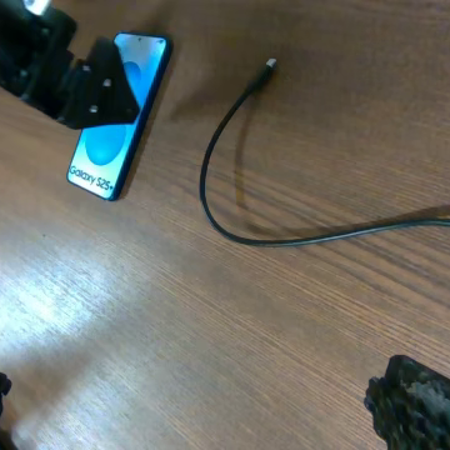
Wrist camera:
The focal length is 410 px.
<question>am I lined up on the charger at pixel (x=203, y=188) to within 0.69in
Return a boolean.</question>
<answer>false</answer>
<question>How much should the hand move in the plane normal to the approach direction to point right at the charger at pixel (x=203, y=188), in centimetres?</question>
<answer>0.7cm to the right, then 3.5cm down</answer>
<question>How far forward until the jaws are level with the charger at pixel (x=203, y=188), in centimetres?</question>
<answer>approx. 22.8cm</answer>
